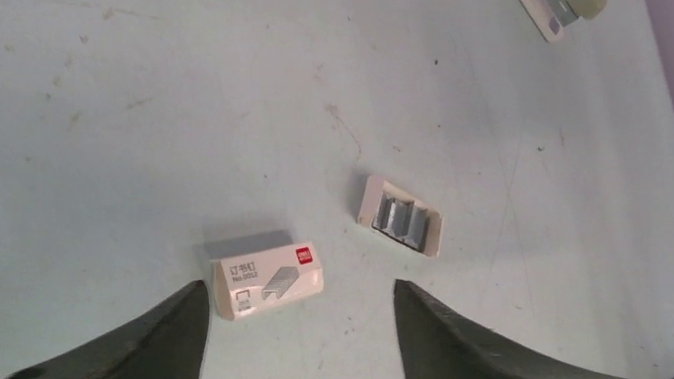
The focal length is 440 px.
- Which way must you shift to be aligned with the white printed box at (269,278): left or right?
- Left, that's it.
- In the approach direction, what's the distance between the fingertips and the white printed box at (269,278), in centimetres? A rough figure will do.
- Approx. 4 centimetres.
